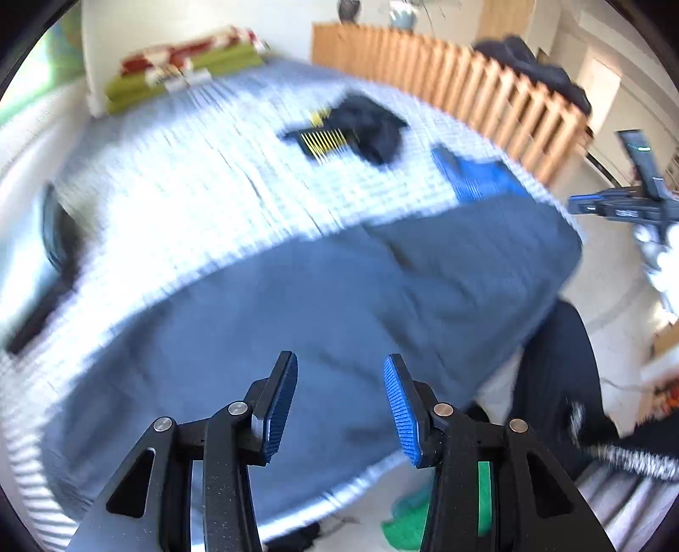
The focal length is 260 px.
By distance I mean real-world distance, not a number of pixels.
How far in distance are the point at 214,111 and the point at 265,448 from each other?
78.3 centimetres

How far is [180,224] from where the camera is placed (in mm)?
300

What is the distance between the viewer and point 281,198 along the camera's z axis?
1.095 ft

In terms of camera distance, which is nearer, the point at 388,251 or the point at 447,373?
the point at 447,373

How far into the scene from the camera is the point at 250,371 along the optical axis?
0.214 m

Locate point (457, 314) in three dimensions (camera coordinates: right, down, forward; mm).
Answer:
(125, 25, 257)

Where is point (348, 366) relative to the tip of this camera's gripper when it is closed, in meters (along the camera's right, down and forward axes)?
(0.008, 0.032, 0.095)

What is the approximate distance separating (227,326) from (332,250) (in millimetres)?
138

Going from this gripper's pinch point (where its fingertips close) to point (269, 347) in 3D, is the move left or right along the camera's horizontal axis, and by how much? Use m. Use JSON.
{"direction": "left", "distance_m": 0.062}

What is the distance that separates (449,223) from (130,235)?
0.462 meters

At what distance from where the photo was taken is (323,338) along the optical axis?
238 mm

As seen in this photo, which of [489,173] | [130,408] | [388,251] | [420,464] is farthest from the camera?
[489,173]

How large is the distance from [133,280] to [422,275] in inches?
13.57

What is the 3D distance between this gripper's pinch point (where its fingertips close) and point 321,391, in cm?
9.7

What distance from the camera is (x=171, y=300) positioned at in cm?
24.2

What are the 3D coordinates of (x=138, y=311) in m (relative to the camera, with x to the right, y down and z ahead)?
(-0.223, 0.023, 0.229)

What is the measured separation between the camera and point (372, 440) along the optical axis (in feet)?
0.628

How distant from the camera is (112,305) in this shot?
0.228 meters

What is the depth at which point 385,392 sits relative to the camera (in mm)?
215

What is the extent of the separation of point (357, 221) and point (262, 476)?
0.294m

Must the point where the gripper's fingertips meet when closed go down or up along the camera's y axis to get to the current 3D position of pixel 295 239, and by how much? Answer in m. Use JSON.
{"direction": "up", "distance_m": 0.093}

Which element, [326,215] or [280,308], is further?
[326,215]

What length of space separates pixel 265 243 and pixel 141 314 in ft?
0.545

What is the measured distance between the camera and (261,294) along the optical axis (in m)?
0.255

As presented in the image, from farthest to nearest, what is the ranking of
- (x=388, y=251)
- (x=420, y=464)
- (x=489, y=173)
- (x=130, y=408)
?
(x=489, y=173) → (x=388, y=251) → (x=130, y=408) → (x=420, y=464)

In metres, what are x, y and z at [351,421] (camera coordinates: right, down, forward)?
(0.010, 0.109, 0.199)
